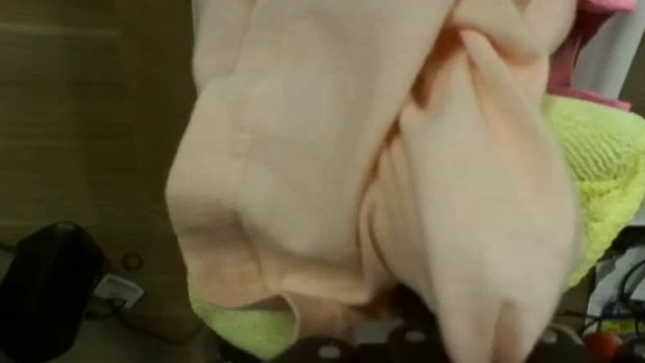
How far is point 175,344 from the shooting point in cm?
100.3

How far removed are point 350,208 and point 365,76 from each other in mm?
28

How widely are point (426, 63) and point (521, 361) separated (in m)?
0.066

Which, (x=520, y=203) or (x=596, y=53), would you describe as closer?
(x=520, y=203)

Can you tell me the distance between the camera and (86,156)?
801 millimetres

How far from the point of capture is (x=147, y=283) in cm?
92.5

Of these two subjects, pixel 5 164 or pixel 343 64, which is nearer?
pixel 343 64

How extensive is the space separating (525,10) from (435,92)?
0.026m

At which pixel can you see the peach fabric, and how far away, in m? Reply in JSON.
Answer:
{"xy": [318, 118], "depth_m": 0.133}

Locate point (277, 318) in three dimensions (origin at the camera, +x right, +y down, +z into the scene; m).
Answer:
(-0.011, 0.034, 0.147)

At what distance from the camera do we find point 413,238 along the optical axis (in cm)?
12.4

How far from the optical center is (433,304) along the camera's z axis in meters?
0.119

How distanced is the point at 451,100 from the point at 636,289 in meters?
0.997

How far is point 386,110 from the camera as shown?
12.8 cm

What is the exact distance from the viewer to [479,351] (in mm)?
116

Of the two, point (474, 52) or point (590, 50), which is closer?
point (474, 52)

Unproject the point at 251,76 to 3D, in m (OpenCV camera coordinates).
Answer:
(-0.016, -0.023, 0.137)

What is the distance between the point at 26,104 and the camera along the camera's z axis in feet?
2.482
